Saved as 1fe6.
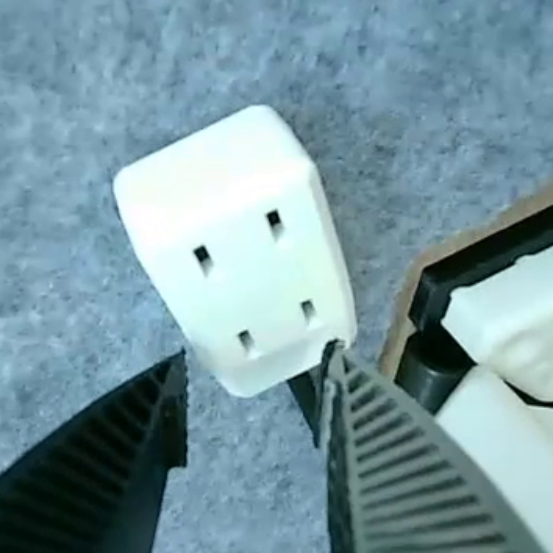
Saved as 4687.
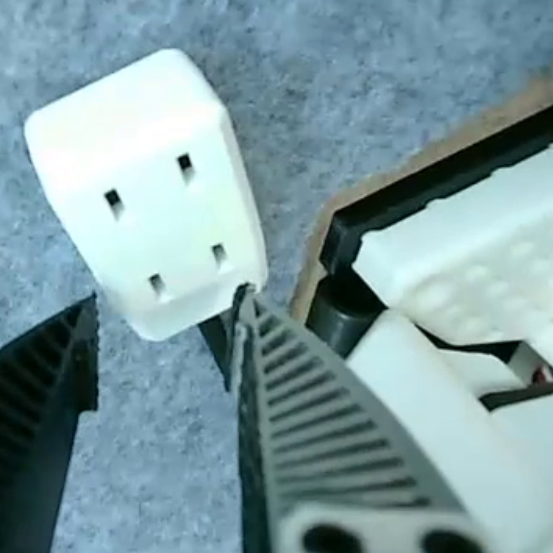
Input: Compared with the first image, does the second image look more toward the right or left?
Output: right
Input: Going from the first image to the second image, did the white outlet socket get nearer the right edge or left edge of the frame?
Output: left edge
